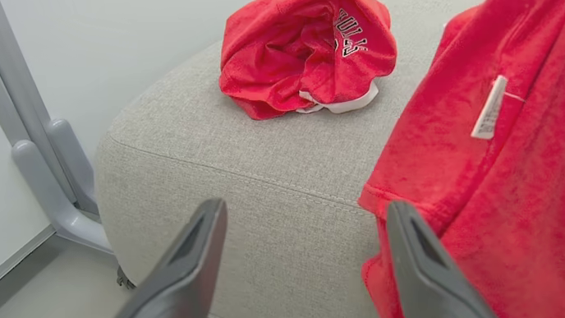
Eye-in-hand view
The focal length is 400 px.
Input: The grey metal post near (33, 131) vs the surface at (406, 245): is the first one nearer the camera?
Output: no
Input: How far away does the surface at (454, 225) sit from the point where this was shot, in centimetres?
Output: 19.1 cm
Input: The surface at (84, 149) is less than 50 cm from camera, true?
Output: no
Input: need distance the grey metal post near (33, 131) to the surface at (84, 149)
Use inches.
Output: 4.2 in
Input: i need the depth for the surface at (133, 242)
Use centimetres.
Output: 47.3 cm
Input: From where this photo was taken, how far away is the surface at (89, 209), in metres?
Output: 0.739 m
